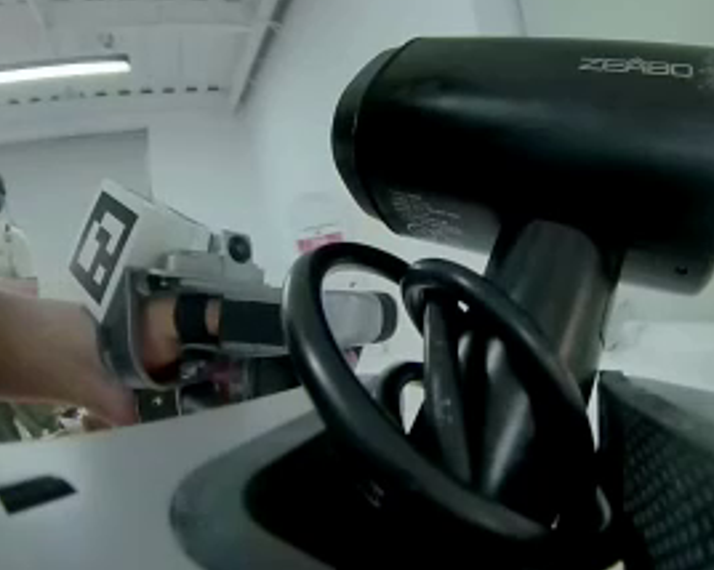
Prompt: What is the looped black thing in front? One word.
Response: Cord

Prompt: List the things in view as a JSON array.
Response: ["hair dryer", "black cord", "hand-held gripper", "black and white square marker", "person's arm", "ceiling light", "wall"]

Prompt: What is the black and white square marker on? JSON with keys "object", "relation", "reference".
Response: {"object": "black and white square marker", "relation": "on", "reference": "hand-held gripper"}

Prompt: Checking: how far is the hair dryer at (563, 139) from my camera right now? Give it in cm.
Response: 8.4cm

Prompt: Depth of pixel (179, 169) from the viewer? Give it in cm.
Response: 381.3cm

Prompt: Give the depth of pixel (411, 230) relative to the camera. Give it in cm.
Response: 12.7cm

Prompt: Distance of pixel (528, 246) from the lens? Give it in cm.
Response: 9.7cm

